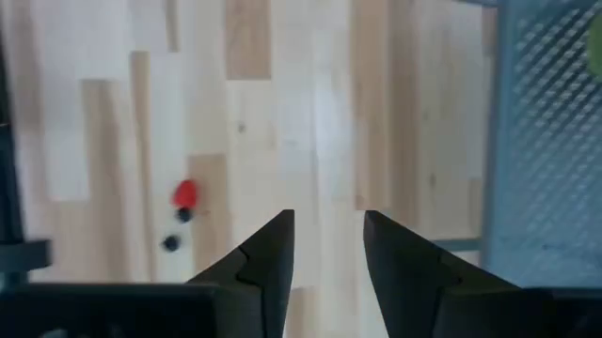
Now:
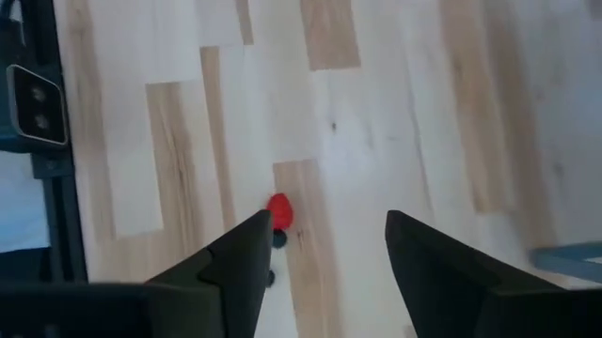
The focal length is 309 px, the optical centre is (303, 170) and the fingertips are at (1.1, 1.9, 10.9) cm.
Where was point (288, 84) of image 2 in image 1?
[205, 90]
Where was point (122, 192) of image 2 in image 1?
[56, 166]
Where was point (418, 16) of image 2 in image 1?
[330, 39]
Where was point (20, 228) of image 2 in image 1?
out of view
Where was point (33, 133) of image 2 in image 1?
out of view
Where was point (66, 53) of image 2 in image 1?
[9, 43]
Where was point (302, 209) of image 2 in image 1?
[208, 193]
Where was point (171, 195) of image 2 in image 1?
[98, 173]
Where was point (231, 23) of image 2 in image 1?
[160, 32]
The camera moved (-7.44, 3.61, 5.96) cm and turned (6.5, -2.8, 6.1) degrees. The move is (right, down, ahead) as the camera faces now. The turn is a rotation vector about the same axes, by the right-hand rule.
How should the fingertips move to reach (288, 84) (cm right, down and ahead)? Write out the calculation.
Match in image 1: (205, 90)
Lens distortion: small
Without the rotation = (205, 90) rotated by (-6.5, 2.8, -6.1) degrees = (217, 137)
Parallax in x = 217 − 288 = -71 px
Pixels from centre = 217 − 303 = -86 px
Depth = (focal length × move right − pixels from centre × move ahead) ÷ parallax = (309 × (-7.44) − (-86) × 5.96) ÷ (-71) = (-2298.96 − (-512.56)) ÷ (-71) = -1786.4 ÷ (-71) = 25.2 cm
Right of the camera = (x − centre x) × depth ÷ focal length = (288 − 303) × 25.2 ÷ 309 = -1.2 cm
Down from the camera = (y − centre y) × depth ÷ focal length = (84 − 170) × 25.2 ÷ 309 = -7.0 cm
Offset = (right, down, depth) − fingertips = (-1.2, -7.0, 25.2) − (1.1, 1.9, 10.9) = (-2.3, -8.9, 14.3) cm
Would closing now pinch that exact spot? no
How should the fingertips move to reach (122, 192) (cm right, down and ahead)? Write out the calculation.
Match in image 1: (56, 166)
Lens distortion: small
Without the rotation = (56, 166) rotated by (-6.5, 2.8, -6.1) degrees = (80, 225)
Parallax in x = 80 − 122 = -42 px
Pixels from centre = 80 − 303 = -223 px
Depth = (focal length × move right − pixels from centre × move ahead) ÷ parallax = (309 × (-7.44) − (-223) × 5.96) ÷ (-42) = (-2298.96 − (-1329.08)) ÷ (-42) = -969.88 ÷ (-42) = 23.1 cm
Right of the camera = (x − centre x) × depth ÷ focal length = (122 − 303) × 23.1 ÷ 309 = -13.5 cm
Down from the camera = (y − centre y) × depth ÷ focal length = (192 − 170) × 23.1 ÷ 309 = 1.6 cm
Offset = (right, down, depth) − fingertips = (-13.5, 1.6, 23.1) − (1.1, 1.9, 10.9) = (-14.6, -0.3, 12.2) cm
Would closing now pinch that exact spot? no
